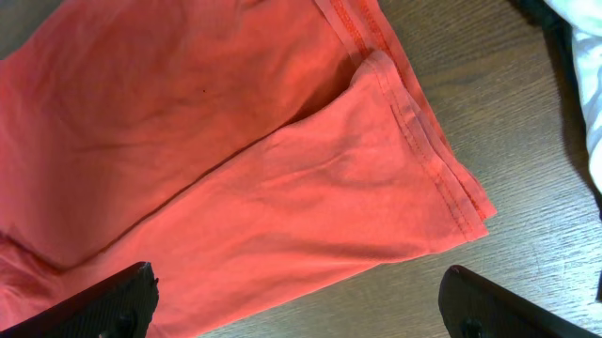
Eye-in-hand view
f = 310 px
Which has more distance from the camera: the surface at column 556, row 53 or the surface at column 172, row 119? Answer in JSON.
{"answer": "surface at column 172, row 119"}

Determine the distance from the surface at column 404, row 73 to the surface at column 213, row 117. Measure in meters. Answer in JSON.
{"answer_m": 0.167}

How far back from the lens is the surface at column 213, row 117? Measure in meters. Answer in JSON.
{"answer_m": 0.279}

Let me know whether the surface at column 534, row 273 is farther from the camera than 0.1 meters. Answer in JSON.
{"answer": true}

